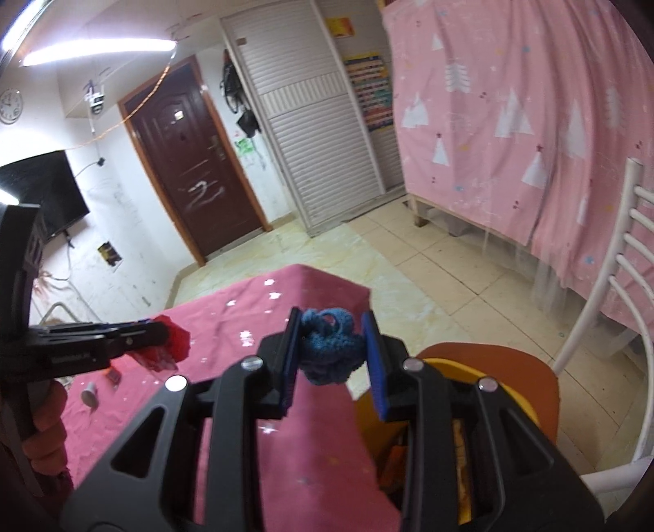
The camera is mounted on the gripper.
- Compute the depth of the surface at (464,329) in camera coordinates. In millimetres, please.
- 960 mm
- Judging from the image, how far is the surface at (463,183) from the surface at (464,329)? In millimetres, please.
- 702 mm
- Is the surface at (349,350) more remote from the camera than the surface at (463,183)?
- no
